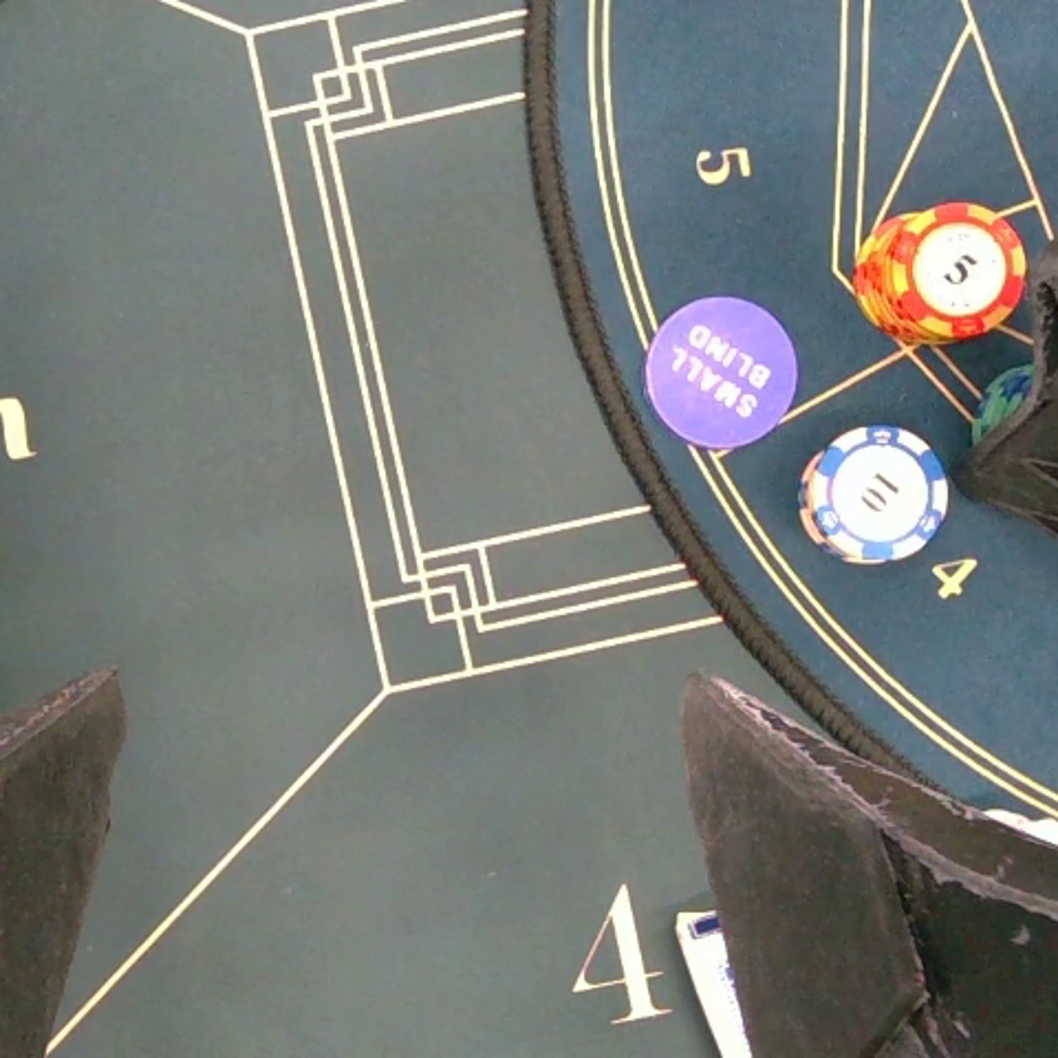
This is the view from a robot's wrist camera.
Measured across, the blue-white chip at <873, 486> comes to 42 millimetres.
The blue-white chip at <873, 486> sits 280 millimetres from the camera.
